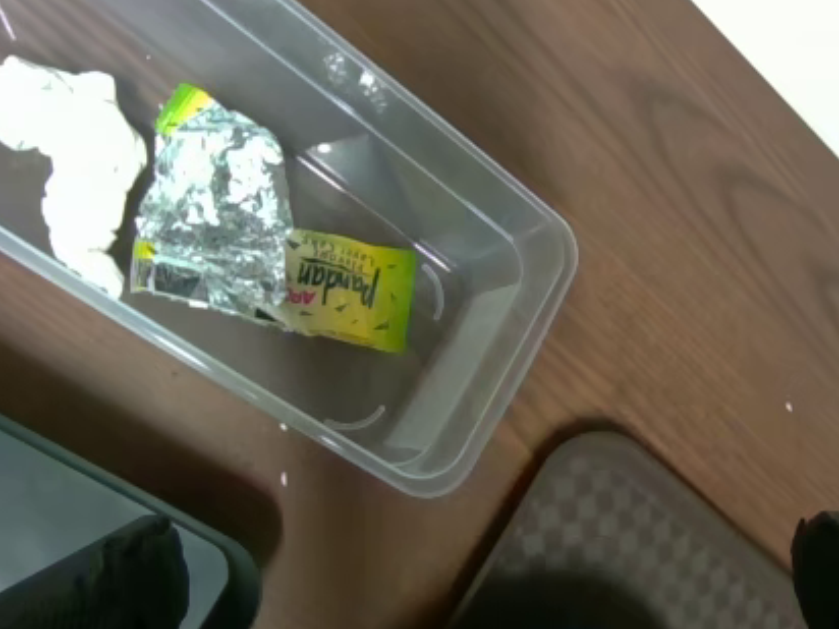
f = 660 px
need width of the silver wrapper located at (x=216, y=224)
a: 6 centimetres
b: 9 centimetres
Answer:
a
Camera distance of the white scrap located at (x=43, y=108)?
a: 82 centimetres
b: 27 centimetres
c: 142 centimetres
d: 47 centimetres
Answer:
b
